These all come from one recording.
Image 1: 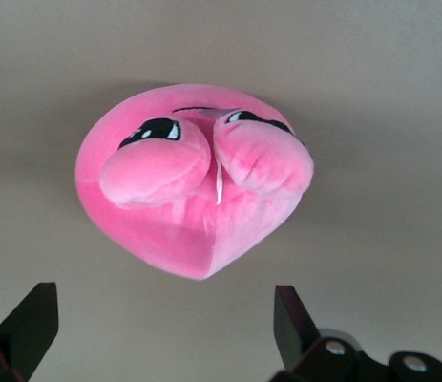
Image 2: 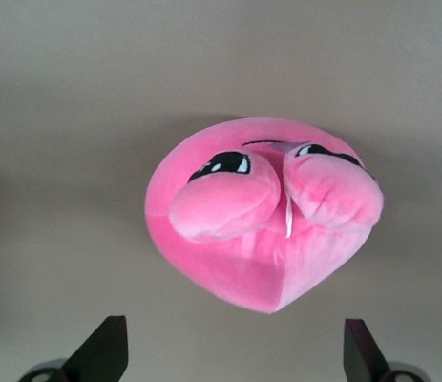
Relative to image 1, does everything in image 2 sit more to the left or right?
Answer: Right.
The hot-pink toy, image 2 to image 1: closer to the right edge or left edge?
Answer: Left edge.
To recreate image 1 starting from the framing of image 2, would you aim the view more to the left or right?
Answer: Right.
